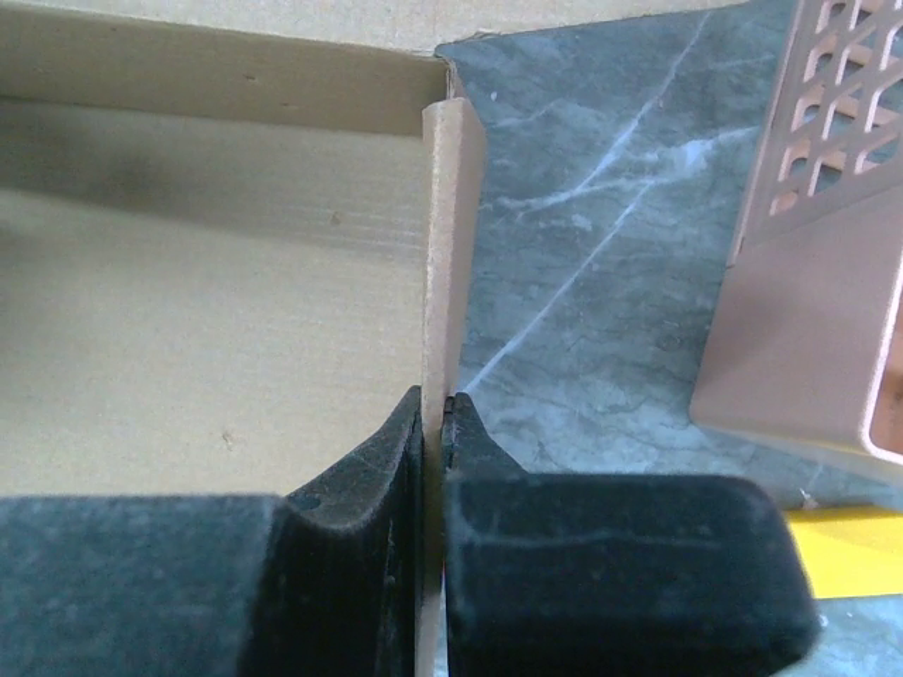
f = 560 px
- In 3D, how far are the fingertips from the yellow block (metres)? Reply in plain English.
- The yellow block sits 0.166m from the gripper's fingertips.
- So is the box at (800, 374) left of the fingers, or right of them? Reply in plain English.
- Relative to the end effector, the box at (800, 374) falls on the right.
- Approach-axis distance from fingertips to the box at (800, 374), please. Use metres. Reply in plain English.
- Moving straight along its axis, the tool tip reaches the level of the box at (800, 374) after 0.009m.
